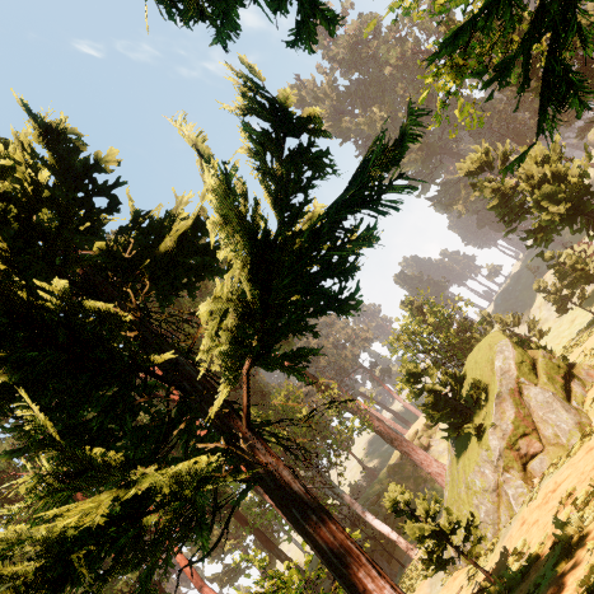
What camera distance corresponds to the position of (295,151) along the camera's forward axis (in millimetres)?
3717

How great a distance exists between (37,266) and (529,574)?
1040 cm

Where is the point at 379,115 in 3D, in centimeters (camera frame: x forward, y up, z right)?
(7178, 3242, 1507)

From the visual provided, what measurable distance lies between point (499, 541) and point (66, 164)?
15.8m

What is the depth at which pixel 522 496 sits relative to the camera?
43.0ft

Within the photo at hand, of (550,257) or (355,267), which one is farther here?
(550,257)

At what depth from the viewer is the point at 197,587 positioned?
2053cm

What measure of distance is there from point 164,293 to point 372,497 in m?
45.9

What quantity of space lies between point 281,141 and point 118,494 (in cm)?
291

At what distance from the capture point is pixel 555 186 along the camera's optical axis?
2215 centimetres

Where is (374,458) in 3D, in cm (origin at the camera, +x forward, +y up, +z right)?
(7801, -3157, 1551)

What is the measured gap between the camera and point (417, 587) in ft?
61.7

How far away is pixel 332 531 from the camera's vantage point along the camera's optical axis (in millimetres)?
3848

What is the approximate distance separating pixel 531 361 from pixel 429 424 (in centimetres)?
4093

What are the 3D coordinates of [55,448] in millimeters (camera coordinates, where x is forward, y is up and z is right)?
(2767, -970, -1526)

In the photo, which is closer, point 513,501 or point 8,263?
point 8,263

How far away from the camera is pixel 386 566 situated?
125 ft

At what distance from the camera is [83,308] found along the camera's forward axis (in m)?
3.98

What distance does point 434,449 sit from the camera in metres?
49.3

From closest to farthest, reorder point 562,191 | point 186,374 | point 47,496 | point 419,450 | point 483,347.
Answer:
1. point 47,496
2. point 186,374
3. point 483,347
4. point 562,191
5. point 419,450

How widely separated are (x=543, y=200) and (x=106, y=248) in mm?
23899

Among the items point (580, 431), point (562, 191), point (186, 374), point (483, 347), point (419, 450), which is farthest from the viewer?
point (419, 450)
